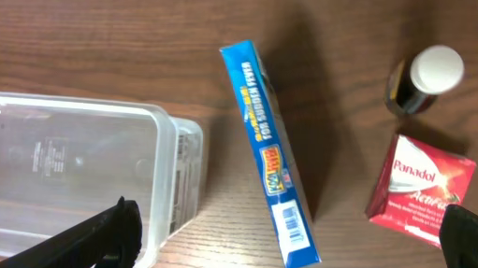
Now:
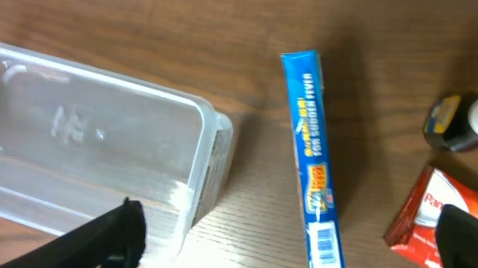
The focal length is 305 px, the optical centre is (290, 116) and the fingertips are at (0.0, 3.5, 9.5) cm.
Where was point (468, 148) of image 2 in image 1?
[421, 108]
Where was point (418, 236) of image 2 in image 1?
[393, 203]
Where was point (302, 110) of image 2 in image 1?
[246, 98]
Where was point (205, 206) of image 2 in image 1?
[185, 211]
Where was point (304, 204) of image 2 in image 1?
[264, 187]
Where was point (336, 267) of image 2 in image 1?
[305, 243]
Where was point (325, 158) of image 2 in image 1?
[276, 140]
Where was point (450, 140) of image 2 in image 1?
[404, 104]
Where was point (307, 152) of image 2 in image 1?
[258, 137]
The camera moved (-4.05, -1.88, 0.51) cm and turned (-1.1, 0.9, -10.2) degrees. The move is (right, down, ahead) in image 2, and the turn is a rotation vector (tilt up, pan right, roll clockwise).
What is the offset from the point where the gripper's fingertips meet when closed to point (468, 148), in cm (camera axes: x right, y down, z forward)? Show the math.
Same point in image 1: (421, 108)
Lens distortion: small
Corrected for the turn = (421, 108) rotated by (1.1, -0.9, 10.2) degrees = (415, 125)
Parallax in x = 415 - 468 = -53 px
Pixels from centre = 415 - 290 = 125 px
Depth = (focal length × move right - pixels from centre × move ahead) / parallax = (305 × (-4.05) - 125 × 0.51) / (-53) = (-1235.25 - 63.75) / (-53) = -1299 / (-53) = 24.5 cm
Right of the camera ≈ 14.5 cm
Down from the camera ≈ 2.6 cm
From the fingertips = (right, down, depth) - fingertips = (14.5, 2.6, 24.5) - (0.0, 3.5, 9.5) = (14.5, -0.9, 15.0) cm
Is that point where the fingertips would close? no
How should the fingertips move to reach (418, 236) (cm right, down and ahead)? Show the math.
Same point in image 1: (393, 203)
Lens distortion: small
Corrected for the turn = (393, 203) rotated by (1.1, -0.9, 10.2) degrees = (371, 213)
Parallax in x = 371 - 418 = -47 px
Pixels from centre = 371 - 290 = 81 px
Depth = (focal length × move right - pixels from centre × move ahead) / parallax = (305 × (-4.05) - 81 × 0.51) / (-47) = (-1235.25 - 41.31) / (-47) = -1276.56 / (-47) = 27.2 cm
Right of the camera ≈ 11.6 cm
Down from the camera ≈ 10.9 cm
From the fingertips = (right, down, depth) - fingertips = (11.6, 10.9, 27.2) - (0.0, 3.5, 9.5) = (11.6, 7.4, 17.7) cm
Is that point where the fingertips would close? no
